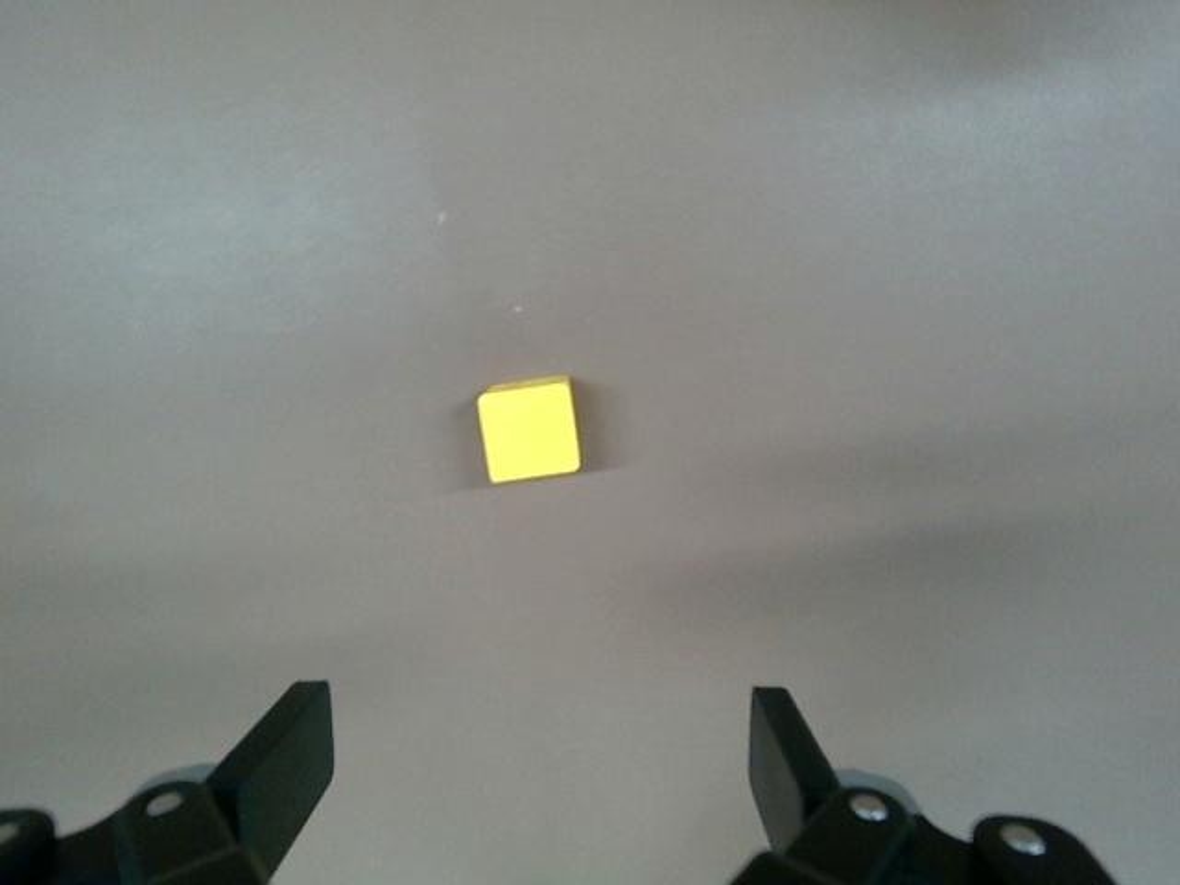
Would a 3 inches slot accommodate the block near (528, 428) widthwise? Answer yes or no.
Answer: Yes.
